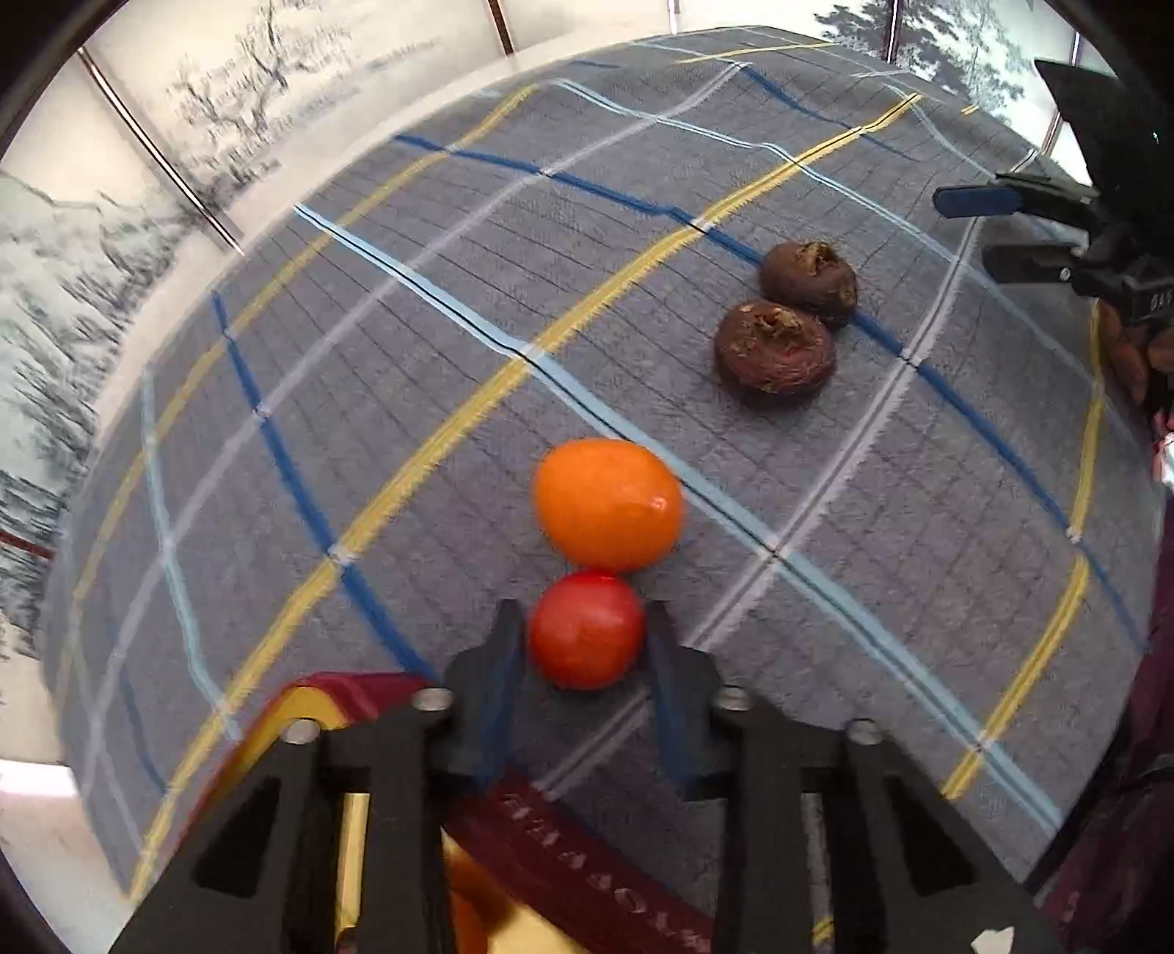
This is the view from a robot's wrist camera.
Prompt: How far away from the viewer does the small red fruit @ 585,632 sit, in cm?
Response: 10.3 cm, roughly.

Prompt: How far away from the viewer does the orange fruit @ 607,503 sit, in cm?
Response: 10.9 cm, roughly.

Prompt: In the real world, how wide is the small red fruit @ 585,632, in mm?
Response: Around 29 mm, I'd say.

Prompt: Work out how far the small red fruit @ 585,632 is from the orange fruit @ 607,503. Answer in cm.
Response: 3.1 cm

